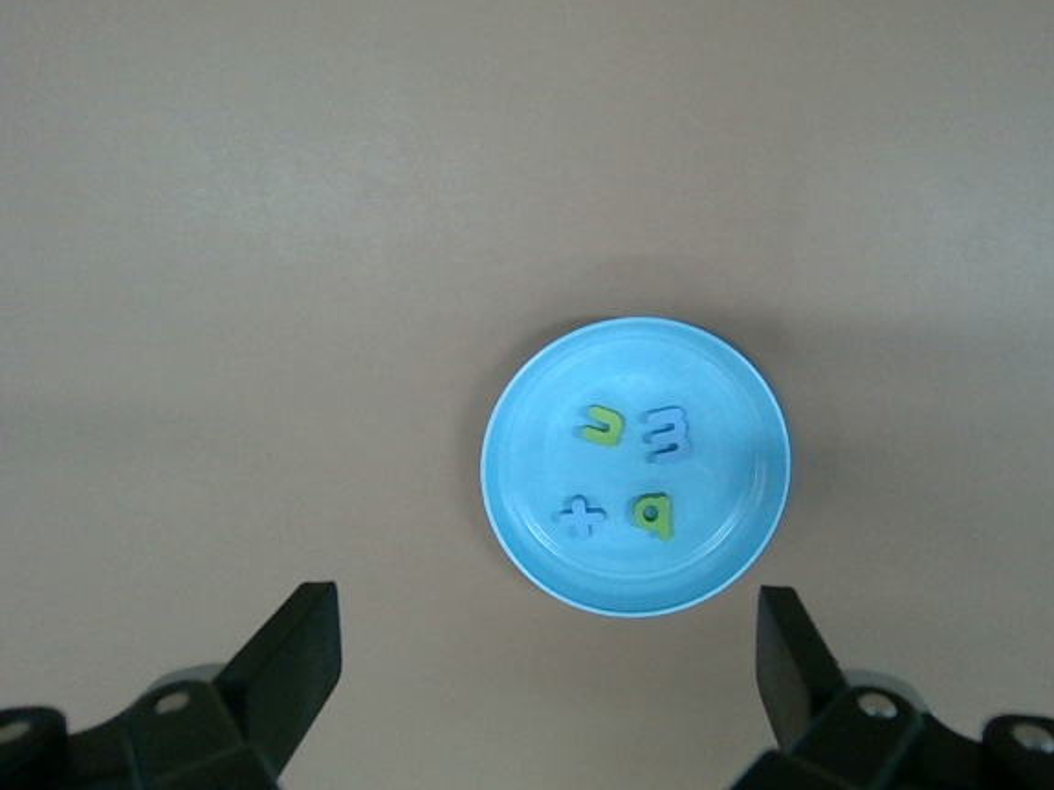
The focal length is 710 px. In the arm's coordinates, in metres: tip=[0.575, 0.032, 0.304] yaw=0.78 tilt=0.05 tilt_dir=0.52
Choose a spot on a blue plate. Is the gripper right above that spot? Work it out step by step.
Blue plate: pixel (636, 455)
Going straight down, the gripper lands at: (553, 405)
Gap right in the image ≈ 0.055 m
Gap up in the image ≈ -0.036 m
Image right, in the arm's axes = (cos(yaw), sin(yaw)) = (cos(0.78), sin(0.78)) = (0.711, 0.703)
Image up, in the arm's axes = (-sin(yaw), cos(yaw)) = (-0.703, 0.711)
Move = gap right × image right + gap up × image up = 0.055 × (0.711, 0.703) + (-0.036) × (-0.703, 0.711) = (0.064, 0.013) m
Goal = tip + move = (0.575, 0.032) + (0.064, 0.013) = (0.639, 0.045) m
Distance to move = √(0.064² + 0.013²) = 0.065 m
Lined up (within 0.02 m)? 0.065 ≥ 0.02, so no
